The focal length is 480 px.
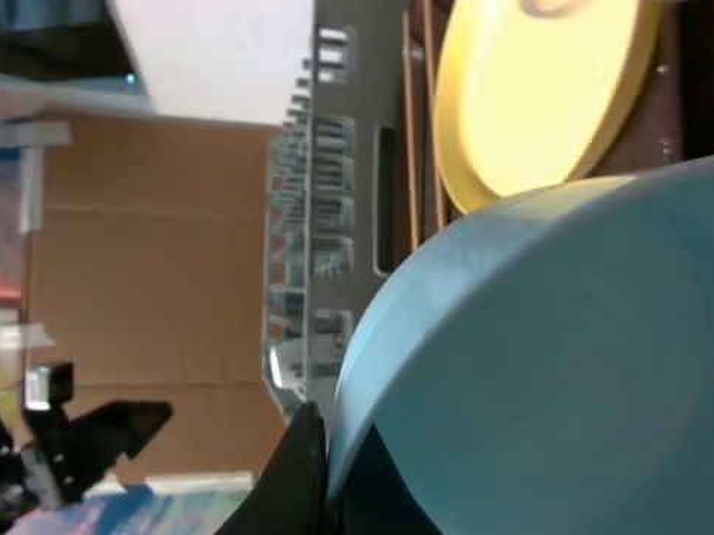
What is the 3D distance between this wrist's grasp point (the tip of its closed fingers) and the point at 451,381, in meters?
0.039

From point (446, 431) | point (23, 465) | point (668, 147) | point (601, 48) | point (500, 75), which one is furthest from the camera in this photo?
point (23, 465)

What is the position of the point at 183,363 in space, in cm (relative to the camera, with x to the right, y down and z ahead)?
(-38.6, 21.3, 105.0)

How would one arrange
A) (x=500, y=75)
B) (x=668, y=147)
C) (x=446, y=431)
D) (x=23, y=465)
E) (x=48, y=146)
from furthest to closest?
(x=48, y=146) > (x=23, y=465) > (x=500, y=75) > (x=668, y=147) > (x=446, y=431)

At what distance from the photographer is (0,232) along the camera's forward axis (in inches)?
38.07

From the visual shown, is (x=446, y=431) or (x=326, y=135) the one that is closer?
(x=446, y=431)

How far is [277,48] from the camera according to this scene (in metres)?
0.797

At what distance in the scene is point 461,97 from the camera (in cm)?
35.3

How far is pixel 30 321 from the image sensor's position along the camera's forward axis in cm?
97.4

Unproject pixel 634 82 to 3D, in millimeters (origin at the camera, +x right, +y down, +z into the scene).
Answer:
(114, -77, 205)

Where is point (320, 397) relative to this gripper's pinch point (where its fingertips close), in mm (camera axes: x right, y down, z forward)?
(-28, 85, 349)

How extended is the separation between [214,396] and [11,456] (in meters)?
0.624

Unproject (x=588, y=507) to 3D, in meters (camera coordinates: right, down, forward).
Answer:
(0.061, 0.064, 0.131)

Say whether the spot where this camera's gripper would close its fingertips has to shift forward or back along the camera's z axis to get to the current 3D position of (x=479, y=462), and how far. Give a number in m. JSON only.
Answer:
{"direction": "forward", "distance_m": 0.035}

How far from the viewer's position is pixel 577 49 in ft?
0.802

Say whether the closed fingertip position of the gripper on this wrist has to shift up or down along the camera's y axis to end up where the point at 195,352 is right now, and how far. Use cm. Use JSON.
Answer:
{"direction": "down", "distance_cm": 15.7}

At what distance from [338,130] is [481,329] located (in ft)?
1.265

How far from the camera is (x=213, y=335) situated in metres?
1.069

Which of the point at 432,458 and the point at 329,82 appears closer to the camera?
the point at 432,458

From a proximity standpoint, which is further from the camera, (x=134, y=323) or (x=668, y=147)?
(x=134, y=323)

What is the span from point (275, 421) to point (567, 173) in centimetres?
98.3

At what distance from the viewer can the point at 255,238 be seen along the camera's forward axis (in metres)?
1.102

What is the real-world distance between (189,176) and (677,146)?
3.362ft

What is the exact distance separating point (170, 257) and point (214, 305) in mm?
145

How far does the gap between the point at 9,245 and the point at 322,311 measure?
0.877 meters

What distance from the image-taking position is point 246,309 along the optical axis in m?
1.090

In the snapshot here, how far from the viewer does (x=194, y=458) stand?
104.7 centimetres
